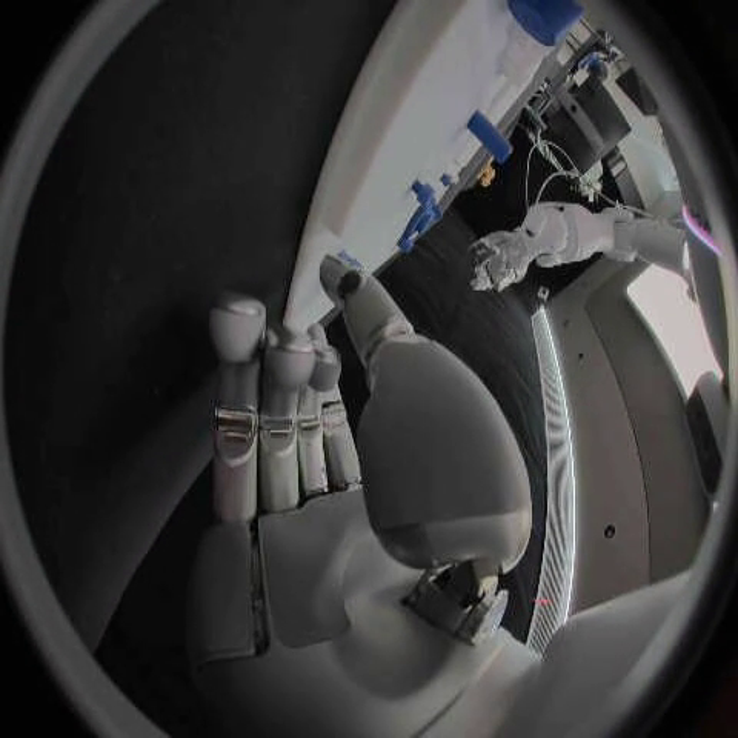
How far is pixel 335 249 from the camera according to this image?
0.13m

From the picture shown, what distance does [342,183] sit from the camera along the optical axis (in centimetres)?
7.0

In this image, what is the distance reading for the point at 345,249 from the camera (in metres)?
0.14

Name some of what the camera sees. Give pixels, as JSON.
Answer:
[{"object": "board", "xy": [417, 108]}]

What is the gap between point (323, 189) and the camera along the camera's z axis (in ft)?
0.24

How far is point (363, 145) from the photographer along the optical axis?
58 millimetres

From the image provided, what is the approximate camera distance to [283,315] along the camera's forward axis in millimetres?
142
